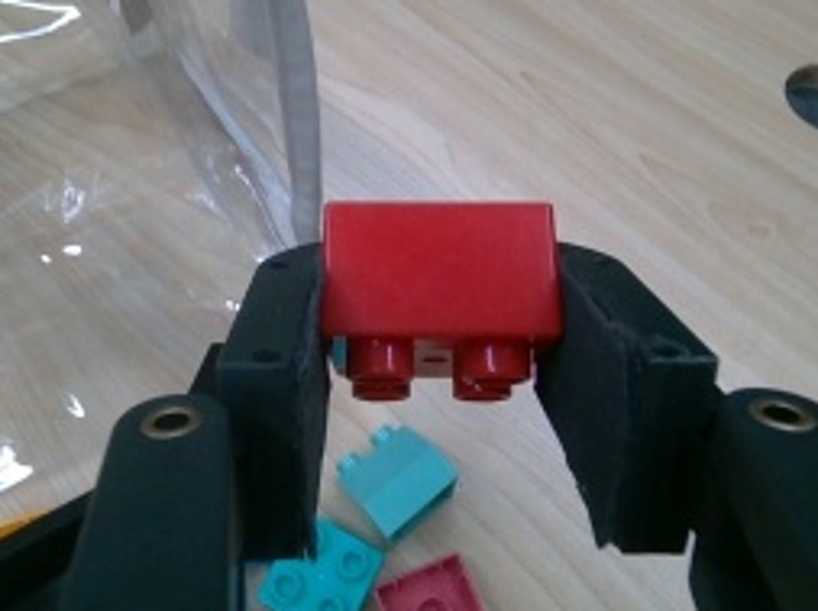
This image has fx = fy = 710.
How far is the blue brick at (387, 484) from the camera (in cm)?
23.4
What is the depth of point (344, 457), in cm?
25.4
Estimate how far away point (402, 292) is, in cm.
9.3
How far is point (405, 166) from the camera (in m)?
0.336
